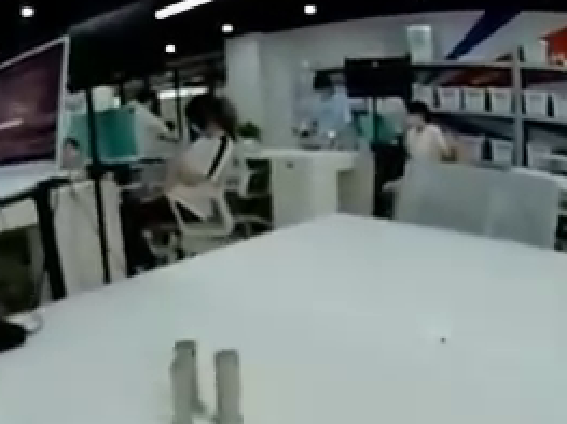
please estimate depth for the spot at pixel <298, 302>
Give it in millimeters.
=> 616mm
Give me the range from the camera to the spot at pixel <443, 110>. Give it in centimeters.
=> 523.5cm
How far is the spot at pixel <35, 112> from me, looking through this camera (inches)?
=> 27.8in
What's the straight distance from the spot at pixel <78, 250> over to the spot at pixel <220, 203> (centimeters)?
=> 85.2cm
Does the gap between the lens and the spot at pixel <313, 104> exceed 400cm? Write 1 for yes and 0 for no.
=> 1
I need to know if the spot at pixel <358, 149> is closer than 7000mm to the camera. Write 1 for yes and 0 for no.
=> 1
